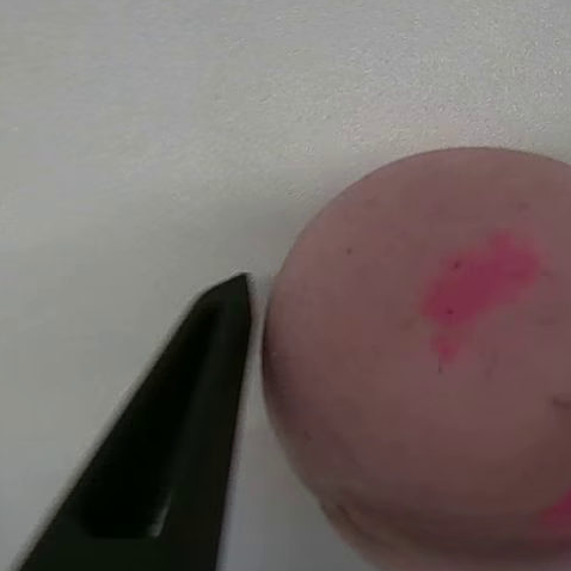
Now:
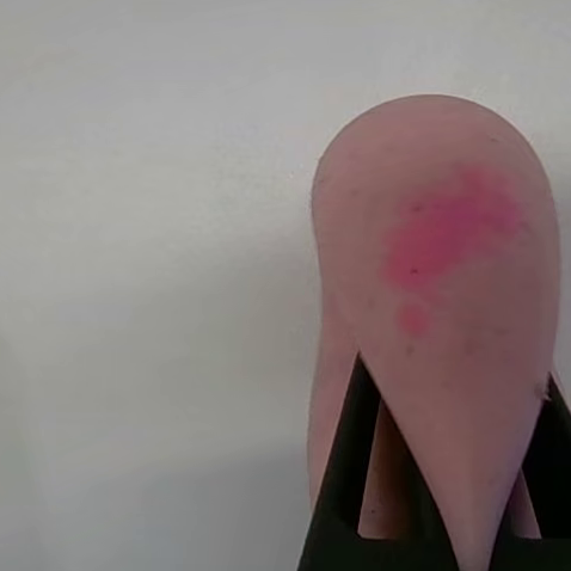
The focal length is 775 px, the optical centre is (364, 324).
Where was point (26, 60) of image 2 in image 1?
out of view
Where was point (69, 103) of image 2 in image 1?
[12, 36]
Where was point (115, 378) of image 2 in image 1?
[58, 354]
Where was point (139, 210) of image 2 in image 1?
[90, 165]
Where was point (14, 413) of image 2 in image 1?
out of view
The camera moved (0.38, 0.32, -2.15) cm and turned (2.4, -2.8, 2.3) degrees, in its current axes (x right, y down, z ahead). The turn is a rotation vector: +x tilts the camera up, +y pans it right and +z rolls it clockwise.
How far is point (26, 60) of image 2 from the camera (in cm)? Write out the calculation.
Match in image 1: out of view, so can't triangulate
Estimated depth ≈ 20.2 cm
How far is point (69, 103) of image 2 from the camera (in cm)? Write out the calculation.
Match in image 1: (12, 36)
Lens distortion: small
With the camera's turn undone = (12, 36) rotated by (-2.4, 2.8, -2.3) degrees = (51, 91)
Shift in x = 51 - 69 = -18 px
Pixels from centre = 51 - 364 = -313 px
Depth = (focal length · move right - pixels from centre · move ahead) / shift = (775 · 0.38 - (-313) · (-2.15)) / (-18) = (294.5 - 672.95) / (-18) = -378.45 / (-18) = 21.0 cm
